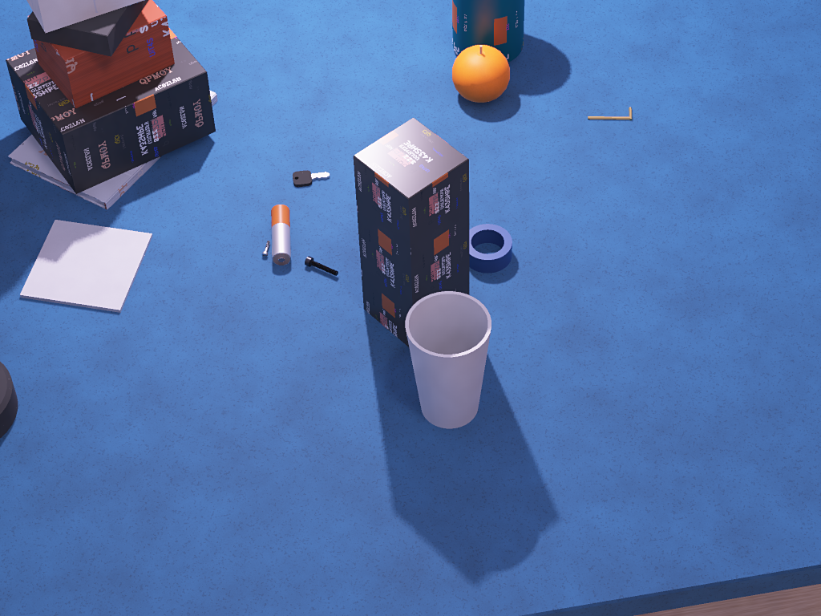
What's the camera depth reading for the tile @ <86, 265> in m? Leave out the unit. 1.77
I need to know: is the key @ <307, 177> nearer the camera than the cup @ <448, 374> is? Write 1 for yes and 0 for no. 0
the surface at <567, 10> or the surface at <416, 378> nearer to camera surface at <416, 378>
From the camera, how far is the surface at <505, 42> in m? Leave out the unit. 1.92
How far away does the surface at <401, 329> sit from the point where this was shot in m? Leave out the unit. 1.69
Roughly how far is the surface at <50, 82> from the key @ <307, 177> in the actual scene in m? Leave out the unit. 0.27
